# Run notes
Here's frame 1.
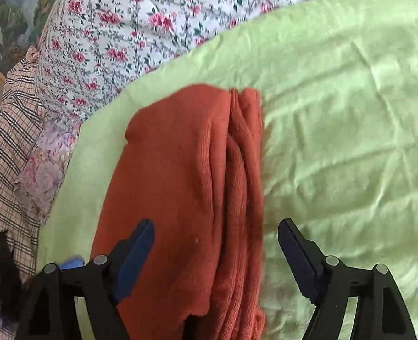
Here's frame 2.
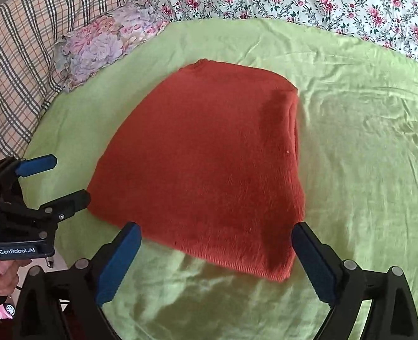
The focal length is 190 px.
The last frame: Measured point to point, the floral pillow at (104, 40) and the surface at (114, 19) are four inches apart.
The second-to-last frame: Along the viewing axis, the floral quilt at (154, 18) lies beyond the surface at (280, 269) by seven inches.
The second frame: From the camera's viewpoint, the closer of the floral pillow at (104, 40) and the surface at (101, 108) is the surface at (101, 108).
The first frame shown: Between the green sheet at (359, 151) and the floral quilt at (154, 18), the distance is fifteen inches.
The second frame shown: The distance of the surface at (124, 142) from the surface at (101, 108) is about nine inches.
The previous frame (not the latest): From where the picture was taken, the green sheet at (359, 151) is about four inches away.
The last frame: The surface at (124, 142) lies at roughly nine inches from the camera.
